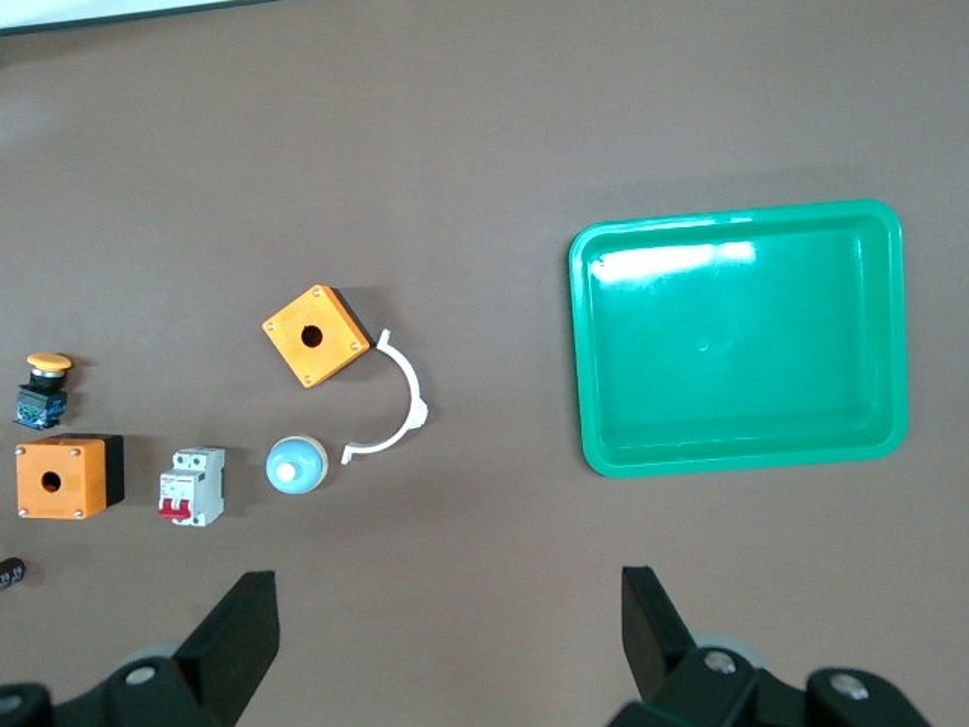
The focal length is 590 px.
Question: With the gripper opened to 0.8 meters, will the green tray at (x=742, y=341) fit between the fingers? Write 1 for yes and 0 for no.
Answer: 1

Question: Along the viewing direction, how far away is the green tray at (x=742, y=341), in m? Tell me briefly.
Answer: It's about 0.620 meters away.

